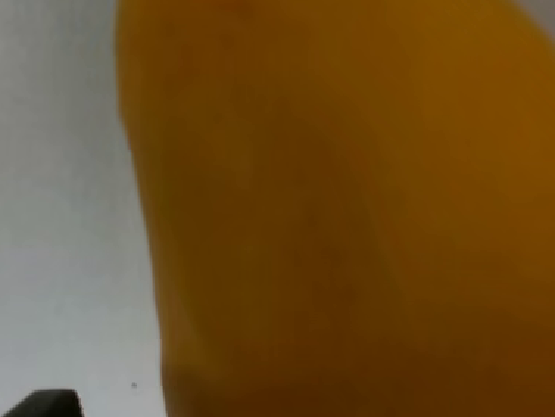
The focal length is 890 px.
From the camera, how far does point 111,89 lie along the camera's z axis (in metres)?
0.150

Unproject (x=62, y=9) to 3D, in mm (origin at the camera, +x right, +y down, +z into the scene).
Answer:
(-34, -32, 146)

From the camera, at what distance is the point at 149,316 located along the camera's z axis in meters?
0.170

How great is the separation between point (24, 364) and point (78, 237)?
0.031m

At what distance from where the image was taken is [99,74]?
150 millimetres

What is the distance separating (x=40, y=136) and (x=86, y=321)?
3.9 cm

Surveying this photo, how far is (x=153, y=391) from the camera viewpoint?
17.9 centimetres

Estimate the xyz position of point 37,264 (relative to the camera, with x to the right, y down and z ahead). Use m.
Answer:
(-0.044, 0.010, 0.168)

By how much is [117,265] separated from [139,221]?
0.013 meters

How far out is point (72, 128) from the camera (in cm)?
15.5

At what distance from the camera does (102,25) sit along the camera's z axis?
0.478 ft

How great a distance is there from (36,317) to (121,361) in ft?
0.061

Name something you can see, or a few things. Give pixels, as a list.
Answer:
- orange-yellow oval mango [379,267]

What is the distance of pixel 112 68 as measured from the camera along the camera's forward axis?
14.8cm

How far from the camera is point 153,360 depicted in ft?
0.576
